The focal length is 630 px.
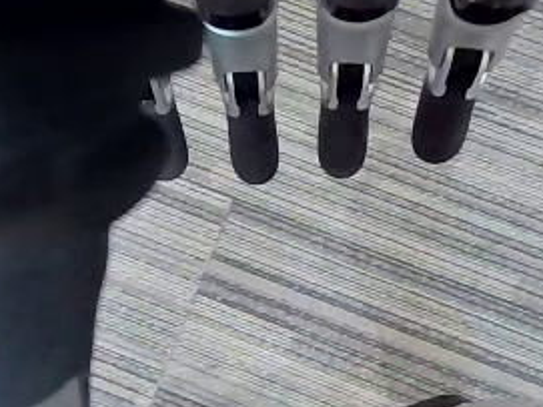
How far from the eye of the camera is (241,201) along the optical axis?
1.863 ft

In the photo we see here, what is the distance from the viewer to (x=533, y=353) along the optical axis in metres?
0.534

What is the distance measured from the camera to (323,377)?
0.533m

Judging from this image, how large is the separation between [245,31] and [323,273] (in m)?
0.419

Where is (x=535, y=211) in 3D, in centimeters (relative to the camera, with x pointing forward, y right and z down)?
(56.0, 23.1, 0.8)

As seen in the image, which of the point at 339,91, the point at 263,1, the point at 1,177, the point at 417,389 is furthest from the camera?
the point at 417,389

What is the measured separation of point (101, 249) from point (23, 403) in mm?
21

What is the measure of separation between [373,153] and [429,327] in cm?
16.2

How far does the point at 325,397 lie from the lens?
53.0 cm

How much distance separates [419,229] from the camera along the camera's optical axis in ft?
1.834

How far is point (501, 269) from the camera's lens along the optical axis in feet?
1.804

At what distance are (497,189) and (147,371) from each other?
1.139ft

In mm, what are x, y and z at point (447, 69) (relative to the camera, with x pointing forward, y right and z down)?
(155, 41, -31)

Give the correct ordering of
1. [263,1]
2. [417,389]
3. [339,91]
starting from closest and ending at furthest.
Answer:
1. [263,1]
2. [339,91]
3. [417,389]

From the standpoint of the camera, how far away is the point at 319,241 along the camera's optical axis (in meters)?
0.559

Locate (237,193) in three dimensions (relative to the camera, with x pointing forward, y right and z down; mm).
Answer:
(570, -30, -8)

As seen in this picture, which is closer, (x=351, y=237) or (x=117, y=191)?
(x=117, y=191)

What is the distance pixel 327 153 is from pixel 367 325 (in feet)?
1.199

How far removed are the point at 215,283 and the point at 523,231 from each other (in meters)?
0.274

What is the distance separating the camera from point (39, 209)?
5.9cm

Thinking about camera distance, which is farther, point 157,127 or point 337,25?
point 337,25

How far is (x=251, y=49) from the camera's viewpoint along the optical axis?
0.155 m

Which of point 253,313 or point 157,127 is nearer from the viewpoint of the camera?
point 157,127
